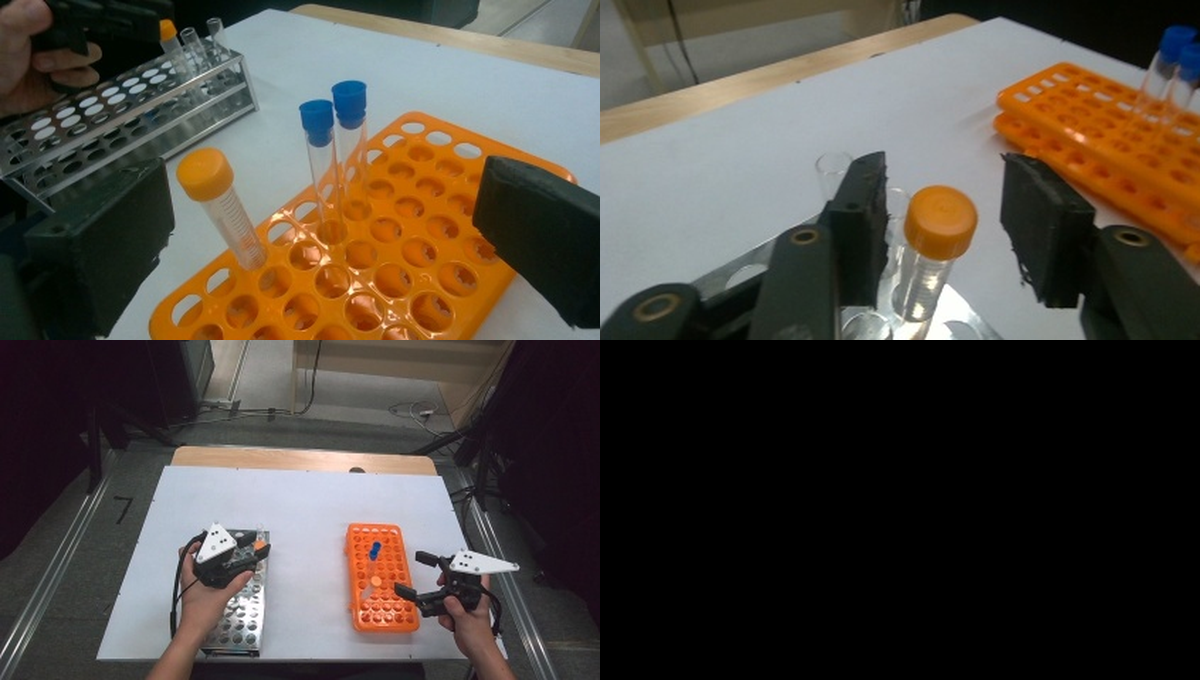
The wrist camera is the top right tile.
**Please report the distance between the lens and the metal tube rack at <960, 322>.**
Approx. 0.201 m.

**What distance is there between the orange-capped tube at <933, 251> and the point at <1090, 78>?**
Approx. 0.329 m.

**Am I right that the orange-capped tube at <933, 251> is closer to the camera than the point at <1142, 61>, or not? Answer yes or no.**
Yes.

